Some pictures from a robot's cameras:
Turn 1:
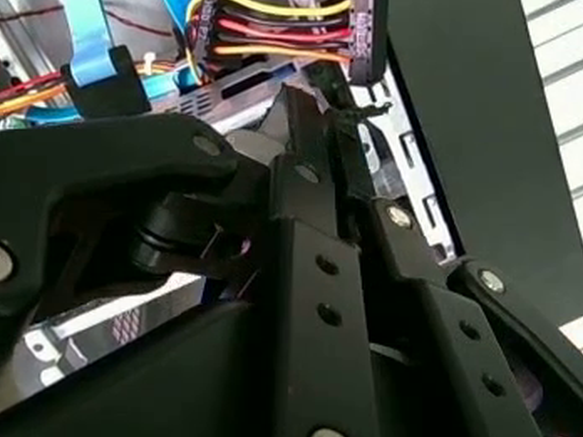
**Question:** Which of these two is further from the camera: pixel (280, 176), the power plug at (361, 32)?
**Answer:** the power plug at (361, 32)

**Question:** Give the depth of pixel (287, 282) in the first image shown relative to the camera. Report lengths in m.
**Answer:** approximately 0.086 m

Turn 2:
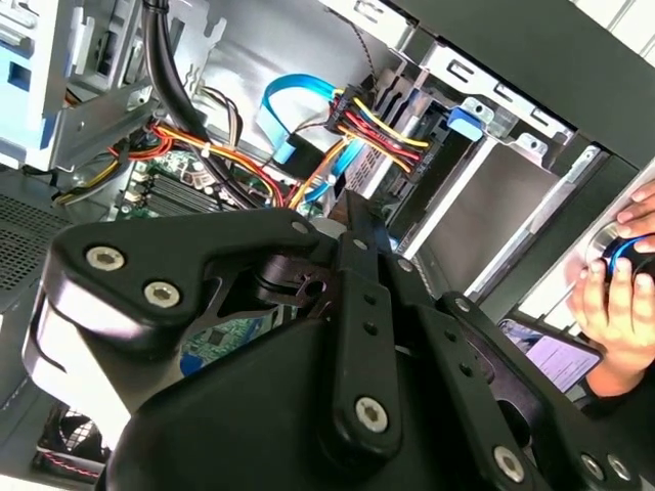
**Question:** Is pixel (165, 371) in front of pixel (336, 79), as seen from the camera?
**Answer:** yes

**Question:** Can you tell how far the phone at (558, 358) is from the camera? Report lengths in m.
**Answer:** approximately 0.484 m

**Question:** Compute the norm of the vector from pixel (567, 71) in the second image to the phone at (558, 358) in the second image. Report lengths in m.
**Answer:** approximately 0.417 m

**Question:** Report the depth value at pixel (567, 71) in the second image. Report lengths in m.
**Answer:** approximately 0.171 m

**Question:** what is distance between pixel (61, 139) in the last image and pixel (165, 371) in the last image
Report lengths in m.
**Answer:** approximately 0.175 m

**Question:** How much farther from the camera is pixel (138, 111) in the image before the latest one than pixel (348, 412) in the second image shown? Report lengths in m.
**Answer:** 0.073 m

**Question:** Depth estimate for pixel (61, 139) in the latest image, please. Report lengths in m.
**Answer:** approximately 0.194 m

